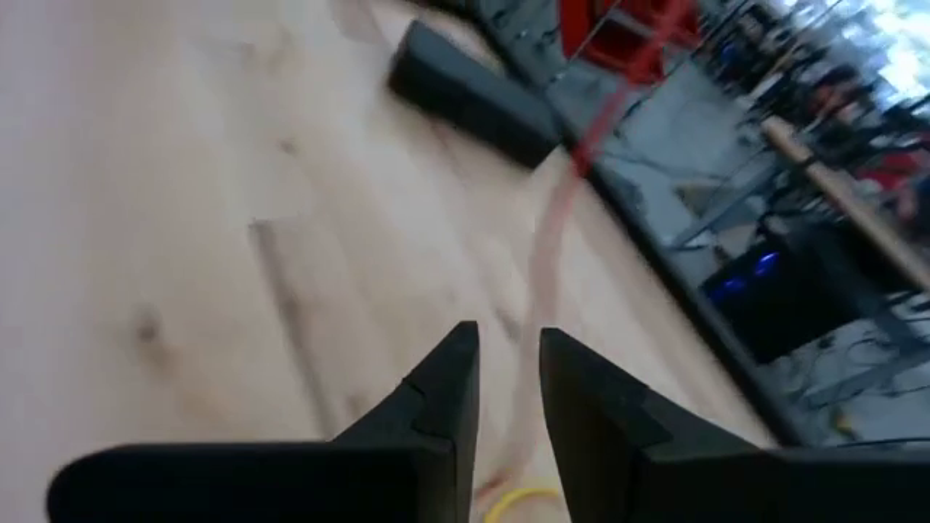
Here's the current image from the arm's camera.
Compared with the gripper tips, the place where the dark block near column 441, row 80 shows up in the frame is higher.
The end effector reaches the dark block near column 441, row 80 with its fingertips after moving 0.03 m to the left, 0.06 m up and 0.32 m forward.
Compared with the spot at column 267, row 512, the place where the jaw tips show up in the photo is higher.
